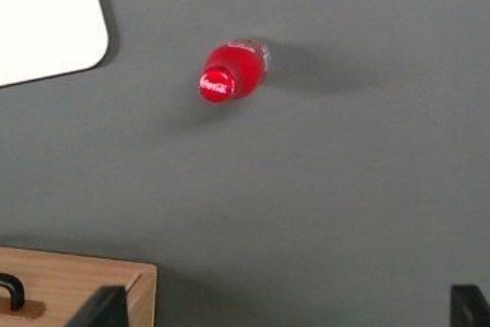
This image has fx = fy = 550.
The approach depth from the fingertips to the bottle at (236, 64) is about 13.0 in.
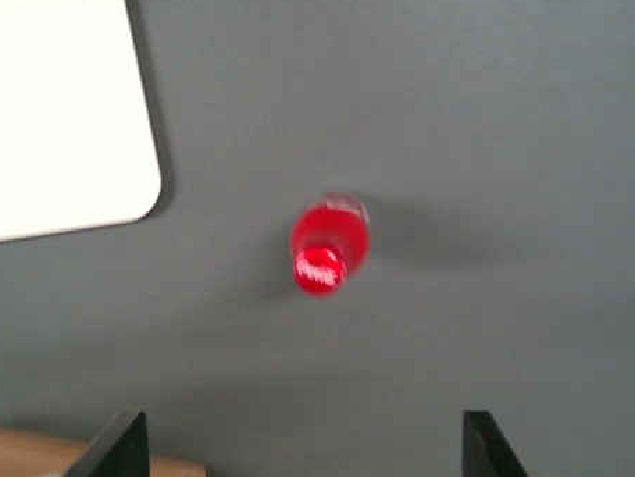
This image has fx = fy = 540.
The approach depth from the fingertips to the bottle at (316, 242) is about 5.8 in.
